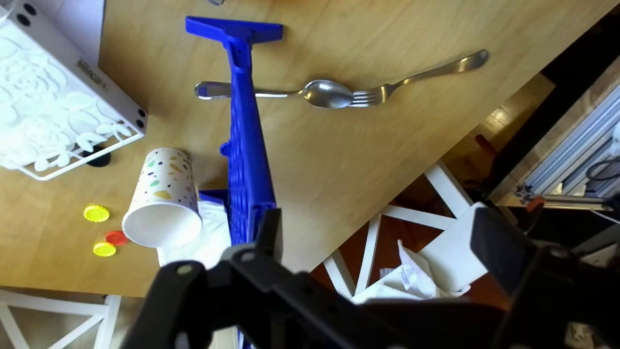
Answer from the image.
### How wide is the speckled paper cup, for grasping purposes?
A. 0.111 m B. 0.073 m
B. 0.073 m

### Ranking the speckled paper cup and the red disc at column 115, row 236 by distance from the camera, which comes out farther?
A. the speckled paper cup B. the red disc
B. the red disc

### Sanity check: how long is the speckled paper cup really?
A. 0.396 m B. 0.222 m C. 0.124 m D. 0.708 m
C. 0.124 m

